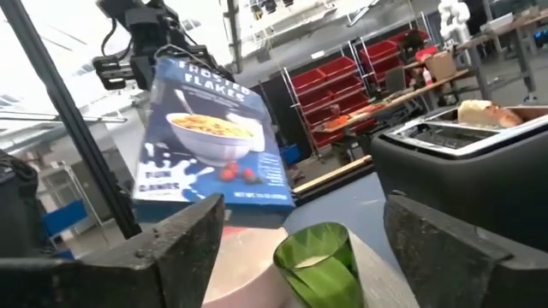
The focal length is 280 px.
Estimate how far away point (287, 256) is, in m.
0.343
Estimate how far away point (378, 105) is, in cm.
307.5
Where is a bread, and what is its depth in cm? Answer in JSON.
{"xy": [480, 112], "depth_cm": 25.3}
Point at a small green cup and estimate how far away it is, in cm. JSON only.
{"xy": [322, 268], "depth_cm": 28.5}
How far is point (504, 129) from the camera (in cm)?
20.6
